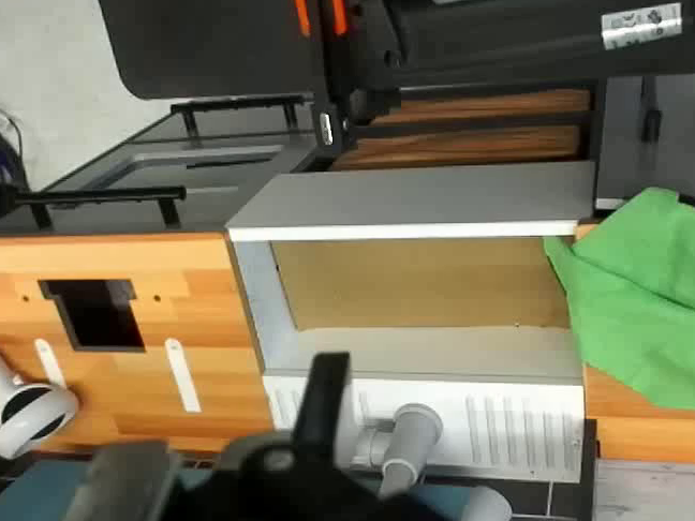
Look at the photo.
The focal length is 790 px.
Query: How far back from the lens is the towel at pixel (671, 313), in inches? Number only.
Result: 24.8
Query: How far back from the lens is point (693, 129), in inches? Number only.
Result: 29.7
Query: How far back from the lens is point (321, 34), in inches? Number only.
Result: 18.7
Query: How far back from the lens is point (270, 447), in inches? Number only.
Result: 4.5
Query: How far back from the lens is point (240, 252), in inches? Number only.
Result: 31.3
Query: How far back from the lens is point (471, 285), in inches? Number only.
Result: 32.2
